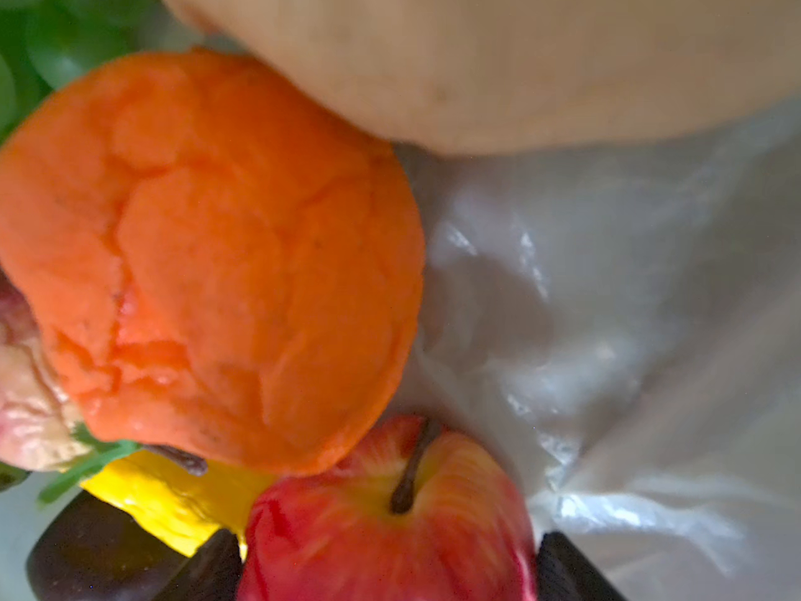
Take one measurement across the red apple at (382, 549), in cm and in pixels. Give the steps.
Real span ~ 6.0 cm
Edges: (248, 549), (534, 549)
Apparent span = 534 - 248 = 286 px
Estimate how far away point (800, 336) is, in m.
0.079
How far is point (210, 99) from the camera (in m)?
0.053
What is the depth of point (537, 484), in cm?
11.3
